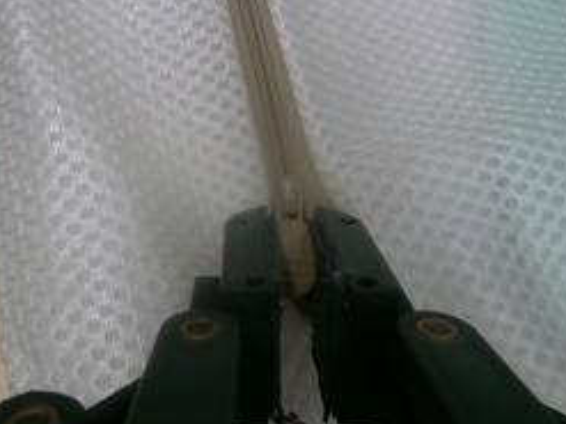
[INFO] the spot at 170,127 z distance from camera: 5.1 inches
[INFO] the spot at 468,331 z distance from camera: 2.8 inches
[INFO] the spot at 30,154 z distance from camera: 4.7 inches
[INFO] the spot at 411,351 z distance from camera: 2.6 inches
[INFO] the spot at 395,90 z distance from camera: 5.5 inches
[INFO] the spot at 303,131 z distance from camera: 4.9 inches
